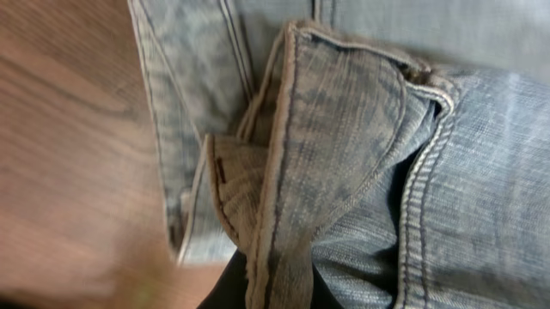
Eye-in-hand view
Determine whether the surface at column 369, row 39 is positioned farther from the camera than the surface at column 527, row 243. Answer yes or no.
no
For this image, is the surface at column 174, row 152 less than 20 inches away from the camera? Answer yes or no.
yes
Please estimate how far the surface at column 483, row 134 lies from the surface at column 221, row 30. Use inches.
approx 6.9 inches
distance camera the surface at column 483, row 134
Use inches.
About 7.0 inches.
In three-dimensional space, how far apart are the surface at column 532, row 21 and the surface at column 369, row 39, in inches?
Around 3.8 inches, point to point.
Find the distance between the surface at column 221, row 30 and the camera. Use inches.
The surface at column 221, row 30 sits about 5.8 inches away.
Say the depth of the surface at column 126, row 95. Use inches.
Depth: 6.4 inches.
